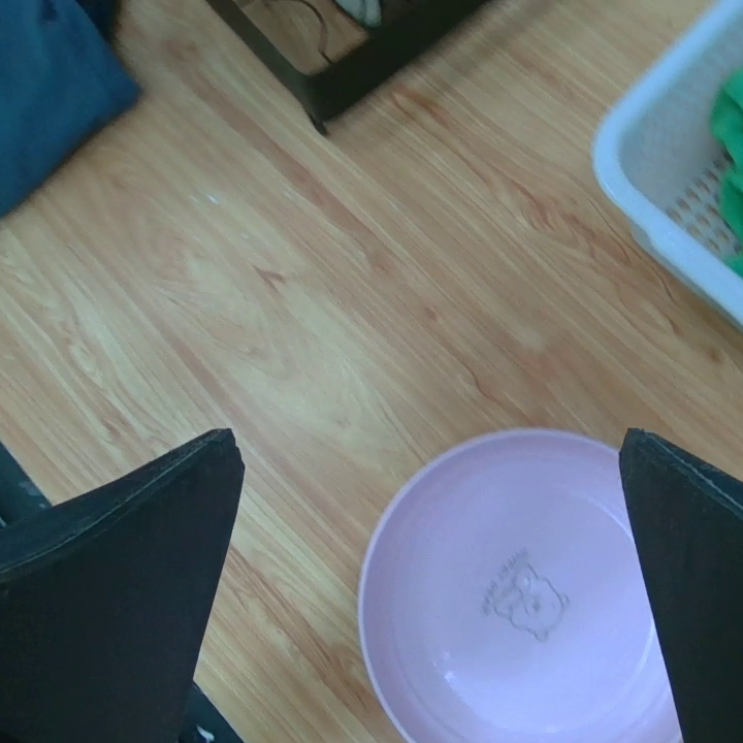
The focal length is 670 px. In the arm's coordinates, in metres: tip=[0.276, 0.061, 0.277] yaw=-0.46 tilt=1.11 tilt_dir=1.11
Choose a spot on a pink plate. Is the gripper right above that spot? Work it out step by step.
Pink plate: pixel (508, 636)
Where the gripper would land: (439, 494)
Gap right in the picture ≈ 0.039 m
Gap up in the picture ≈ -0.081 m
Picture right, in the arm's axes = (cos(yaw), sin(yaw)) = (cos(-0.46), sin(-0.46)) = (0.896, -0.444)
Picture up, in the arm's axes = (-sin(yaw), cos(yaw)) = (0.444, 0.896)
Move = gap right · picture right + gap up · picture up = 0.039 · (0.896, -0.444) + (-0.081) · (0.444, 0.896) = (-0.001, -0.090) m
Goal = tip + move = (0.276, 0.061) + (-0.001, -0.090) = (0.275, -0.029) m
Distance to move = √((-0.001)² + (-0.090)²) = 0.090 m
Lined up (within 0.02 m)? 0.090 ≥ 0.02, so no
